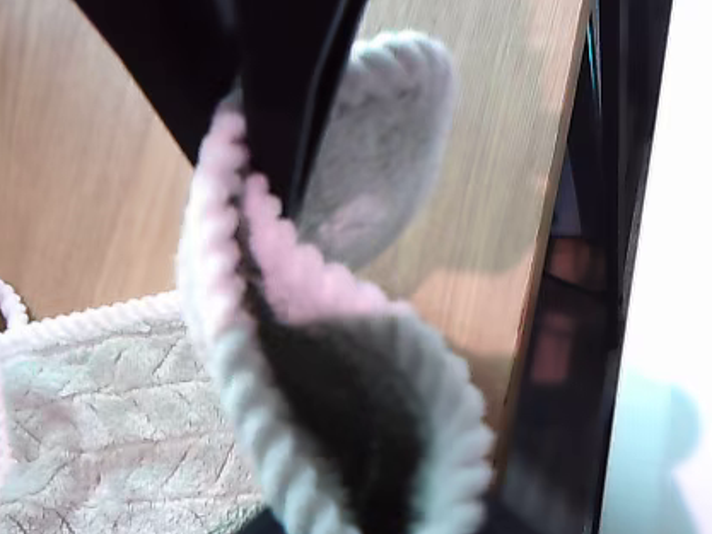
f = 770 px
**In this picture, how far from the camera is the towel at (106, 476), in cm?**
27.6 cm

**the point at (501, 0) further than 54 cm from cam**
No

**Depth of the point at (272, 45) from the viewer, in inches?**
4.3 in

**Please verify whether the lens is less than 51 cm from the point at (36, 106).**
Yes

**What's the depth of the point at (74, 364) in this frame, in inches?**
11.9 in

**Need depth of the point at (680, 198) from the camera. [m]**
0.254 m

